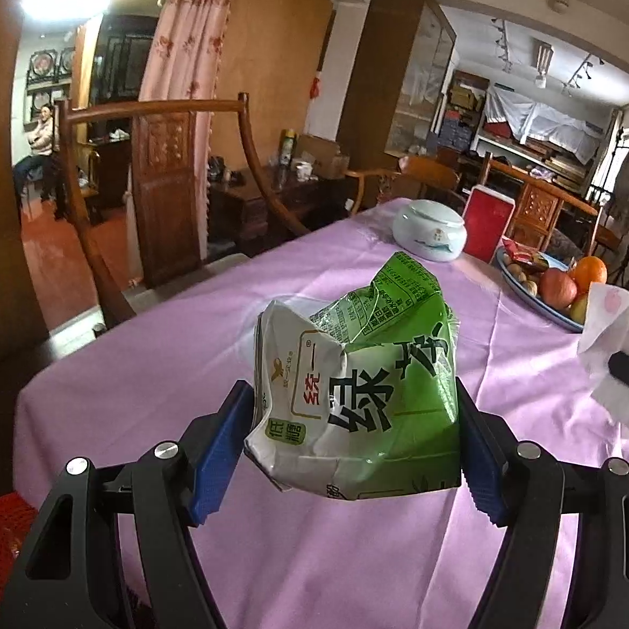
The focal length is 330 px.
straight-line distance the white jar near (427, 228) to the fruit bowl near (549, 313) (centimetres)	26.9
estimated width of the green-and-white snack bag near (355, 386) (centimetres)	6.5
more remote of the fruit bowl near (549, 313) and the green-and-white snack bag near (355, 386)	fruit bowl
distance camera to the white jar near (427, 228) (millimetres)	549
